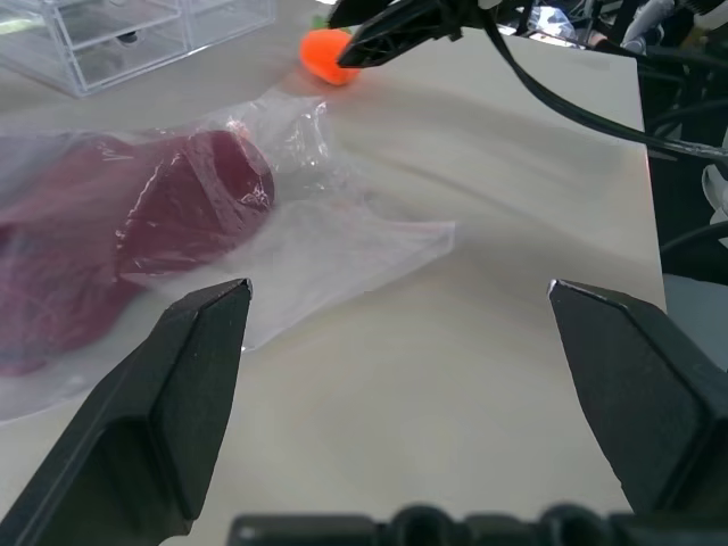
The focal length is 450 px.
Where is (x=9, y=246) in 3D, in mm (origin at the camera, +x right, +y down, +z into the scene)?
(-149, -12, 184)

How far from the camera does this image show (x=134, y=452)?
0.197 ft

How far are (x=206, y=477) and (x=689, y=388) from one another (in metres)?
0.07

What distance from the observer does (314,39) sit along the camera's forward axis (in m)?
0.40

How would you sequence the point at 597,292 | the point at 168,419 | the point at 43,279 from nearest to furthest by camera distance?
the point at 168,419, the point at 597,292, the point at 43,279

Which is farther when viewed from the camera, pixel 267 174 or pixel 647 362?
pixel 267 174

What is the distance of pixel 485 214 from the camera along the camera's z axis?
0.958 ft

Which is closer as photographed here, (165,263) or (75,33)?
(165,263)

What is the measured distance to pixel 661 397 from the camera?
0.217 feet

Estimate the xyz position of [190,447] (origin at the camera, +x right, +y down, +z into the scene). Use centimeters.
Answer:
(-2.7, 2.7, 6.9)

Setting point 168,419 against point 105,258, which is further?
point 105,258

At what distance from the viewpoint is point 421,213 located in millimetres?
283

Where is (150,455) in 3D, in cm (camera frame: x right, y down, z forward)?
(-3.0, 2.5, 6.1)

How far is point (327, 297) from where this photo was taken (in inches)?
8.85

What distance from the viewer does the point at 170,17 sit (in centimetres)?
44.2

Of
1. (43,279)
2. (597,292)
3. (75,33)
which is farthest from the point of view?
(75,33)

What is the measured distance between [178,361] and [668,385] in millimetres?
72

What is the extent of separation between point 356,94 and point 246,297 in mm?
342

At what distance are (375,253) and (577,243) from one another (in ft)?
0.43

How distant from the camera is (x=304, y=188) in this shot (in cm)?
28.8

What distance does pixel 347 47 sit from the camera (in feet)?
0.91

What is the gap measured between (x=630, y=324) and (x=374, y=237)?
19.3cm
